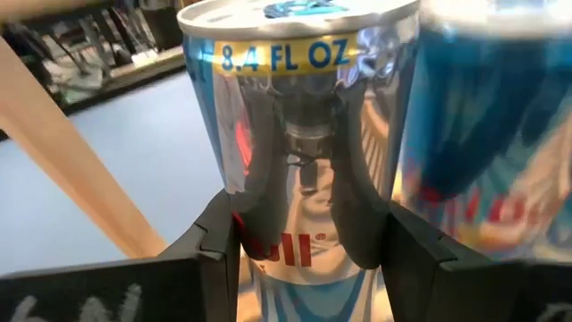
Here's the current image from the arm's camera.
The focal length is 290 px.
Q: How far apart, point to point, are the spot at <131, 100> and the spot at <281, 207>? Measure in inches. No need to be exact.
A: 18
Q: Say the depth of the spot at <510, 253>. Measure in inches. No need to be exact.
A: 4
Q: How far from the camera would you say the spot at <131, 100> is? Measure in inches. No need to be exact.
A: 18
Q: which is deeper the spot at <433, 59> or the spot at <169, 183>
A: spot at <169, 183>
